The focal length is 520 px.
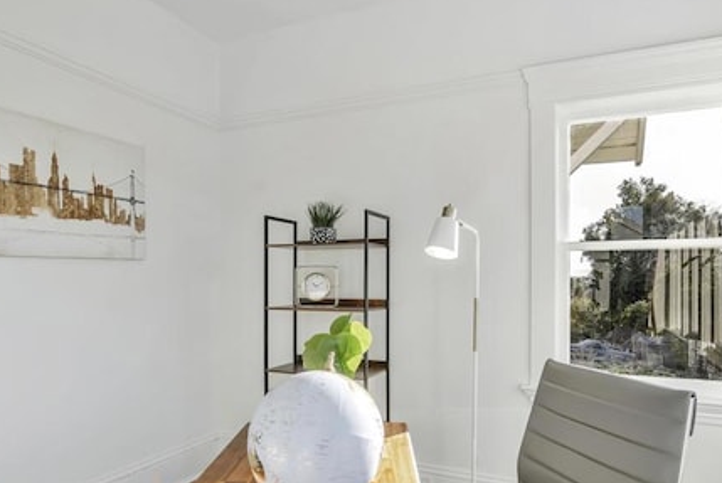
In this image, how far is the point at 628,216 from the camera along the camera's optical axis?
252 centimetres

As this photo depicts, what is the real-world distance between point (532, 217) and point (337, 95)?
138cm

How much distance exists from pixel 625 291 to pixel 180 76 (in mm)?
2846

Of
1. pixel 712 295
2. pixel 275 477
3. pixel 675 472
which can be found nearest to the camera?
pixel 275 477

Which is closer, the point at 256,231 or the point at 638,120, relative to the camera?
the point at 638,120

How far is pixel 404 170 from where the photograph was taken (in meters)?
2.99

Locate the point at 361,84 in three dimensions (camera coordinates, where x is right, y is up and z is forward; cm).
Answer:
(1, 91, 315)

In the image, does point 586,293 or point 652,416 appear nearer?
point 652,416

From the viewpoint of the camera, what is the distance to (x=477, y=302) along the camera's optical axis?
8.04 ft

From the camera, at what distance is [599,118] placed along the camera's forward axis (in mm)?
2610

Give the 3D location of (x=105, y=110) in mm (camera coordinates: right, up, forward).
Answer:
(-1341, 682, 2883)

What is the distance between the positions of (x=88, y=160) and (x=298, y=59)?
1379 millimetres

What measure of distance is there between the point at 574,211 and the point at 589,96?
553 mm

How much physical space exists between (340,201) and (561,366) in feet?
6.12

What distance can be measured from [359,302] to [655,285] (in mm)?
1510

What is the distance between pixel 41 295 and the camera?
249 cm

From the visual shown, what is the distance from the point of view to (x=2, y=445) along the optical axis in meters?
2.30

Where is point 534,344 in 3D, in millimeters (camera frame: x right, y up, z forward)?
(874, -519, 2573)

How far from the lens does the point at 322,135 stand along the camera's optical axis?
3253 millimetres

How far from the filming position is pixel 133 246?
2.96 metres

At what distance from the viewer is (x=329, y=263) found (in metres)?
3.19

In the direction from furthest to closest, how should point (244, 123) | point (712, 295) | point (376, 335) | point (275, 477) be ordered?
1. point (244, 123)
2. point (376, 335)
3. point (712, 295)
4. point (275, 477)
